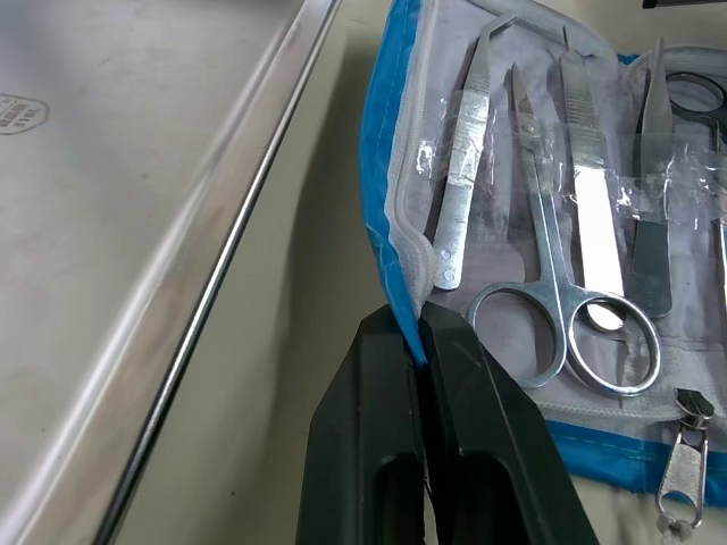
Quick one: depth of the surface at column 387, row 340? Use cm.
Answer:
Seen from the camera, the surface at column 387, row 340 lies at a depth of 7.8 centimetres.
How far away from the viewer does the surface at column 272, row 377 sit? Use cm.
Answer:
Seen from the camera, the surface at column 272, row 377 lies at a depth of 10.2 centimetres.
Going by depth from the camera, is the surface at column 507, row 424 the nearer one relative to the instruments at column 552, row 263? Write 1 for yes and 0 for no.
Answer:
1
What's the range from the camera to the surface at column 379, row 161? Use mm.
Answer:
Seen from the camera, the surface at column 379, row 161 lies at a depth of 110 millimetres.
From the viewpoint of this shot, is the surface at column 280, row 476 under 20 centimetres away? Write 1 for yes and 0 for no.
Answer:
1
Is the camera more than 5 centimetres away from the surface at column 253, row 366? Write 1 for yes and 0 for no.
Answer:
1
